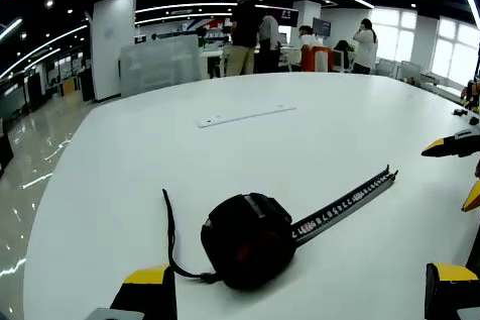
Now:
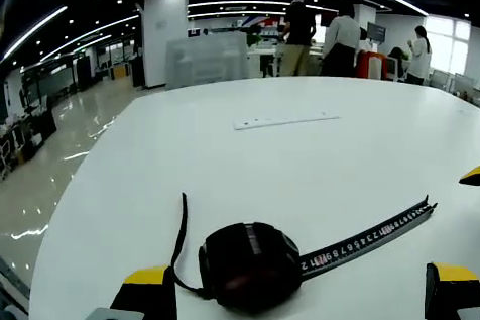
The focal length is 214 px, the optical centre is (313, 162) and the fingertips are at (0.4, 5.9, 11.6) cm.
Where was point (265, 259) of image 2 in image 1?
[268, 223]
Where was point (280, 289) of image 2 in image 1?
[279, 256]
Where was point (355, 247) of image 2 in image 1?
[334, 213]
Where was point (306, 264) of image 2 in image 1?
[295, 233]
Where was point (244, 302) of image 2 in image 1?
[248, 275]
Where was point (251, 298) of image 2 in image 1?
[255, 269]
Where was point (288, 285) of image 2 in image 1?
[288, 252]
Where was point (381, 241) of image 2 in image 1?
[355, 206]
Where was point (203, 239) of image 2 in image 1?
[201, 221]
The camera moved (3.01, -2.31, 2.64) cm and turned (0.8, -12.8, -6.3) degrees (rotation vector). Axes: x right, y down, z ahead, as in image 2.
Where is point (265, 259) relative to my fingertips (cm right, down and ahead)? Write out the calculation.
In image 1: (268, 223)
Lens distortion: significant, but it mostly cancels in the depth
Corrected for the turn = (268, 223) rotated by (-0.8, 12.8, 6.3) degrees = (310, 222)
Parallax in x = 310 - 265 = 45 px
Pixels from centre = 310 - 313 = -3 px
Depth = (focal length × move right - pixels from centre × move ahead) / parallax = (214 × 3.01 - (-3) × 2.64) / 45 = (644.14 - (-7.92)) / 45 = 652.06 / 45 = 14.5 cm
Right of the camera ≈ -3.6 cm
Down from the camera ≈ 7.2 cm
From the fingertips = (right, down, depth) - fingertips = (-3.6, 7.2, 14.5) - (0.4, 5.9, 11.6) = (-4.0, 1.3, 2.9) cm
Would the fingertips close on that exact spot? no
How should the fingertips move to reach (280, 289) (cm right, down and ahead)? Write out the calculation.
In image 1: (279, 256)
Lens distortion: significant, but it mostly cancels in the depth
Corrected for the turn = (279, 256) rotated by (-0.8, 12.8, 6.3) degrees = (317, 256)
Parallax in x = 317 - 280 = 37 px
Pixels from centre = 317 - 313 = 4 px
Depth = (focal length × move right - pixels from centre × move ahead) / parallax = (214 × 3.01 - 4 × 2.64) / 37 = (644.14 - 10.56) / 37 = 633.58 / 37 = 17.1 cm
Right of the camera ≈ -3.0 cm
Down from the camera ≈ 11.7 cm
From the fingertips = (right, down, depth) - fingertips = (-3.0, 11.7, 17.1) - (0.4, 5.9, 11.6) = (-3.4, 5.8, 5.5) cm
Would the fingertips close on that exact spot? no
